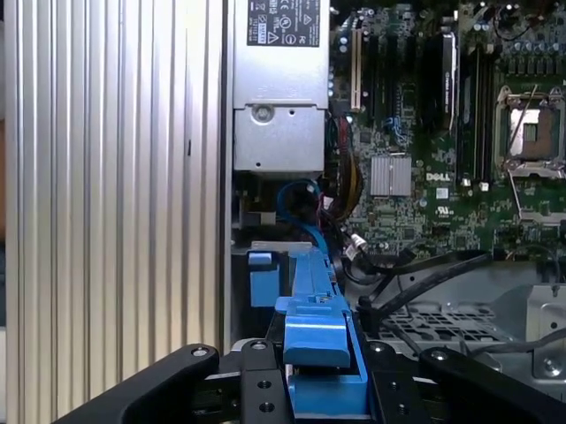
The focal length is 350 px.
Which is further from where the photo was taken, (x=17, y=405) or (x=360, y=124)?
(x=17, y=405)

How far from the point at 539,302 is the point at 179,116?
41.4 cm

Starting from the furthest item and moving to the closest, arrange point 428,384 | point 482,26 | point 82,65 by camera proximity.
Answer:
point 82,65 → point 482,26 → point 428,384

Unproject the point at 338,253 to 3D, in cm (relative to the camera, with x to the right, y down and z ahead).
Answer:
(4.7, 3.3, 30.0)

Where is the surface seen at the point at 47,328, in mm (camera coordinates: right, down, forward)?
(-282, 134, 412)

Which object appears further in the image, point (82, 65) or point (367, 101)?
point (82, 65)

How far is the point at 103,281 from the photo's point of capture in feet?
1.348

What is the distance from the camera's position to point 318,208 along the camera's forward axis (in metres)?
0.307

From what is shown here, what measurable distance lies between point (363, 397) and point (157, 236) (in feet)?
1.169

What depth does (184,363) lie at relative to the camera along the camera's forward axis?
101mm

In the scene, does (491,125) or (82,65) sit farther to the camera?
(82,65)

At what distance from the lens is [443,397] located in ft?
0.349

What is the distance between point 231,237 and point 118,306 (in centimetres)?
25.0

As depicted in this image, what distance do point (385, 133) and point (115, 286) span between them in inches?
14.02

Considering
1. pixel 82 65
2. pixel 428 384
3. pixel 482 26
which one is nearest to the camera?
pixel 428 384

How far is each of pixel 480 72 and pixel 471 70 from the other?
0.43 inches

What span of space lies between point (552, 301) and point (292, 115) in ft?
0.932

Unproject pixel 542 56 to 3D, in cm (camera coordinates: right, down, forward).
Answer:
(28.2, -17.3, 37.7)

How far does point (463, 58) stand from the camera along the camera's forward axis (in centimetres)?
36.4

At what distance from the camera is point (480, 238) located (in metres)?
0.389

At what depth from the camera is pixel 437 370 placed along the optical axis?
107mm

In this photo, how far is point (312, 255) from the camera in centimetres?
22.4

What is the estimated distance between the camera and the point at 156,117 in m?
0.409
